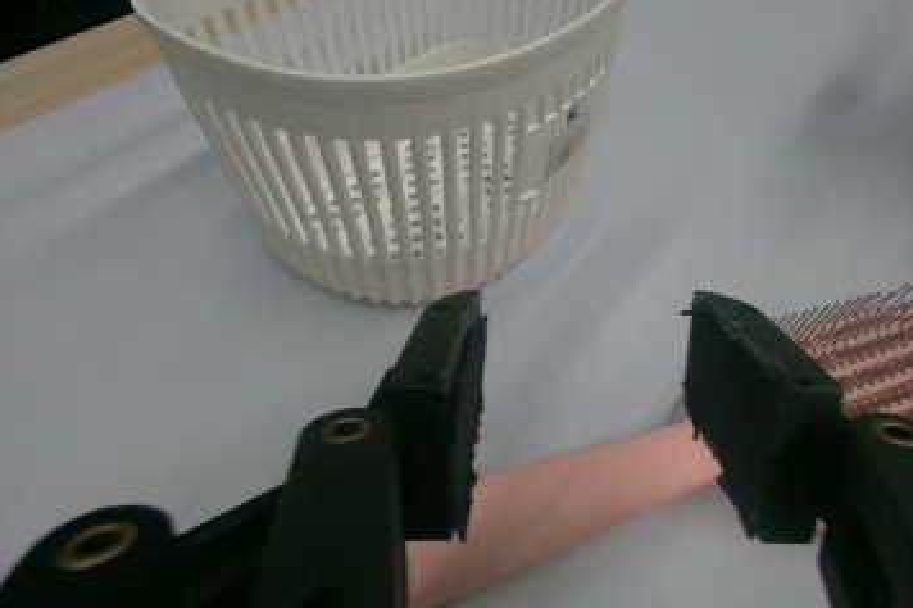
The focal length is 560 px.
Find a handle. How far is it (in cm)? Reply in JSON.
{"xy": [573, 488], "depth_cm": 15.7}
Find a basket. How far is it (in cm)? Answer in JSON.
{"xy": [393, 134], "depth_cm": 14.3}
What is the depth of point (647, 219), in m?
0.261
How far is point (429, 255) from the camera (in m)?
0.188
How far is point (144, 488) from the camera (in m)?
0.170
